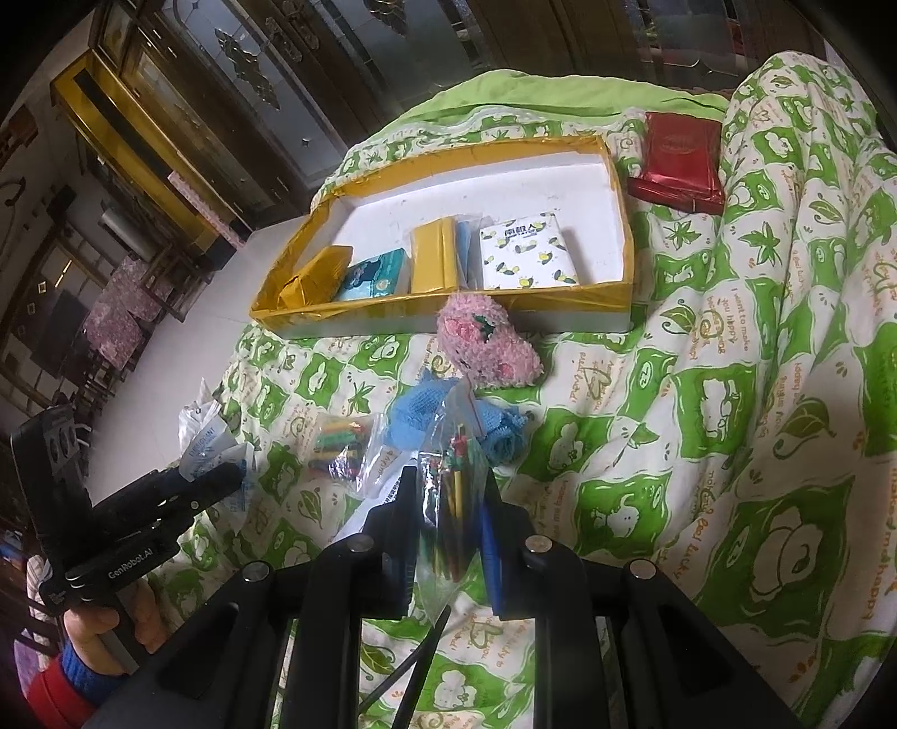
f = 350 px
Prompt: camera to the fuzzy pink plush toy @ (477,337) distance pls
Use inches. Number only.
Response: 6.4

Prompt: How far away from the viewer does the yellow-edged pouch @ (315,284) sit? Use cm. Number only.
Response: 23.7

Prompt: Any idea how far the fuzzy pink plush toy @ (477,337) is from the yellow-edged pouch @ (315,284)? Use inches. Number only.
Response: 5.7

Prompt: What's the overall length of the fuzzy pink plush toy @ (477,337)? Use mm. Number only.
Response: 55

